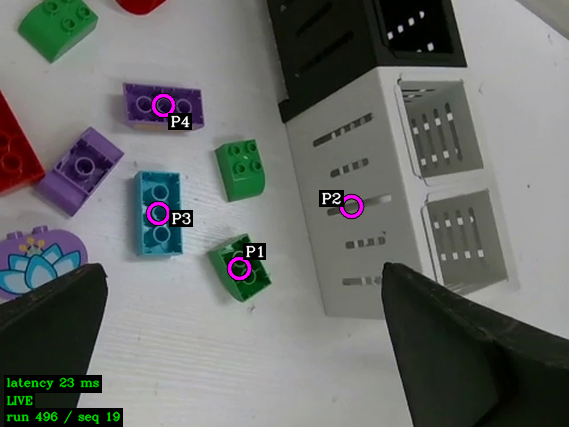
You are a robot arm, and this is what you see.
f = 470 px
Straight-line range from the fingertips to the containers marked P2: 25.0 cm.
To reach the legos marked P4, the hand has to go left.
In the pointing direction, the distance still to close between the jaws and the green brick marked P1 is 13.0 cm.
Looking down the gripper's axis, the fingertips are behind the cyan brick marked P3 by 15.0 cm.
